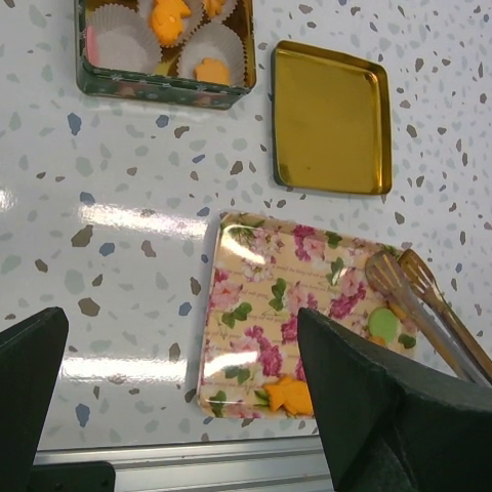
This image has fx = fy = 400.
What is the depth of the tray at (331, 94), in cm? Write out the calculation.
Actual size: about 17.6 cm
Edges: (331, 51), (333, 191)
Apparent size = sqrt((333 - 331)^2 + (191 - 51)^2) = 140 px
Depth = focal length * actual size / apparent size = 400 * 17.6 / 140 = 50.3 cm
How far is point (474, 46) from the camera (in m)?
0.618
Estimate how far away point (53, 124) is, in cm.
37.5
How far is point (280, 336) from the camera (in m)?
0.449
